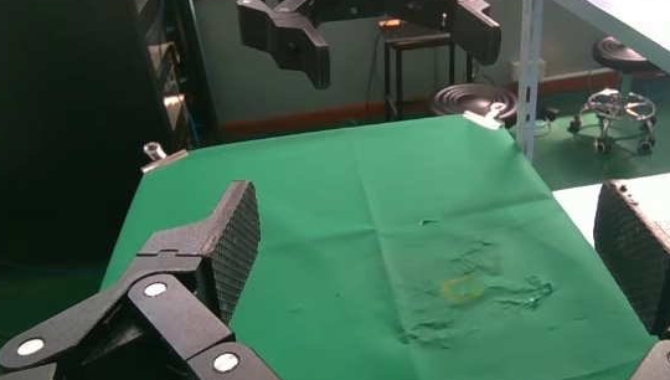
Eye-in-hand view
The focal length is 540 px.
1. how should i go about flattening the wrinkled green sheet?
press lightly and smooth it outward from the wrinkles, taking care not to tear it or pull it loose.
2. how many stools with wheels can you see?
just one
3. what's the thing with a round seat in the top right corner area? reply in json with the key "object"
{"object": "rolling stool"}
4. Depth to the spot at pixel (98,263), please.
The spot at pixel (98,263) sits about 2.21 meters away.
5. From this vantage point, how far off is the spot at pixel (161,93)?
The depth is 1.95 meters.
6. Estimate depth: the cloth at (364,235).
Maybe 0.71 meters.
